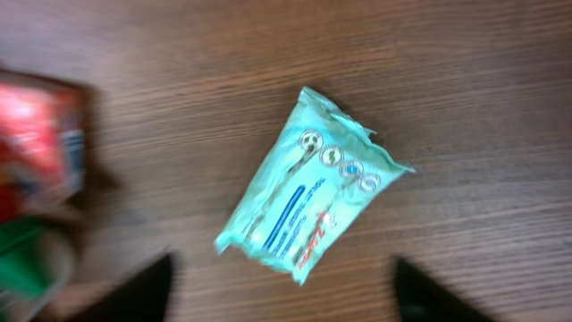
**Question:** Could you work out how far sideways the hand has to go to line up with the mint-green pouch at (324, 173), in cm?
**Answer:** right 2.4 cm

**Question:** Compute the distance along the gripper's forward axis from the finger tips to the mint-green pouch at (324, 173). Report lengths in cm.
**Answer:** 8.0 cm

